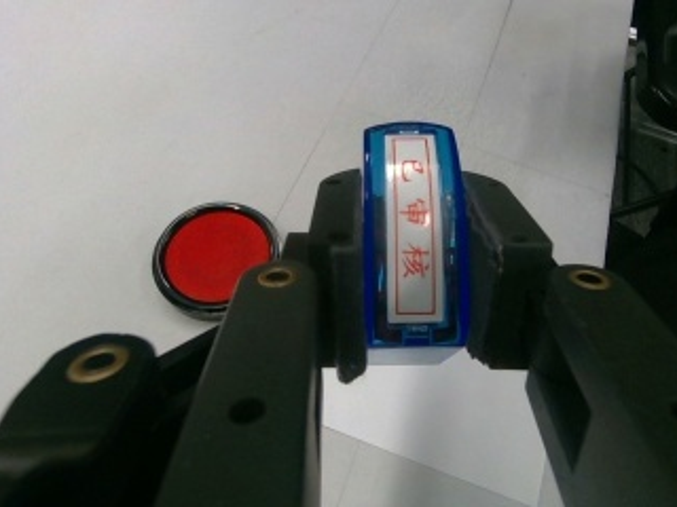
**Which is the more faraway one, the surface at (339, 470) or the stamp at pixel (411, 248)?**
surface at (339, 470)

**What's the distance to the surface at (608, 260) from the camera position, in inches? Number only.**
11.5

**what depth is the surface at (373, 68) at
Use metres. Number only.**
0.348

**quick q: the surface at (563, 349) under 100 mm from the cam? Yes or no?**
Yes

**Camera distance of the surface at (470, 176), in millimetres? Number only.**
116

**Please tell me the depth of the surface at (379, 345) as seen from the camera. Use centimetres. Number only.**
10.0

